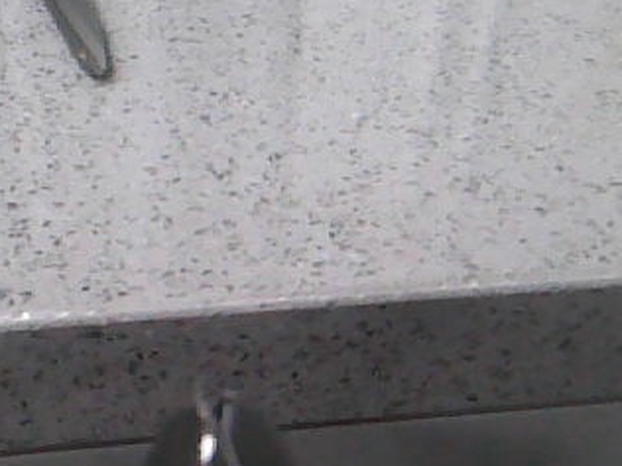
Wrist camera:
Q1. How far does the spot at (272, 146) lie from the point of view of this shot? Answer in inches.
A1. 10.0 inches

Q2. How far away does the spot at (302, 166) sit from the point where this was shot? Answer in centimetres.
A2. 24.9 centimetres

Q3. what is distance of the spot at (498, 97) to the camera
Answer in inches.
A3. 11.1 inches

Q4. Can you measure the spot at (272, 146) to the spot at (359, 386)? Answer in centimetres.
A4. 6.8 centimetres

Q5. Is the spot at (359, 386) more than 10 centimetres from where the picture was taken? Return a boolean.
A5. True

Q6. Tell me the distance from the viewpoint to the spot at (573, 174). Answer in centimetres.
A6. 25.4 centimetres

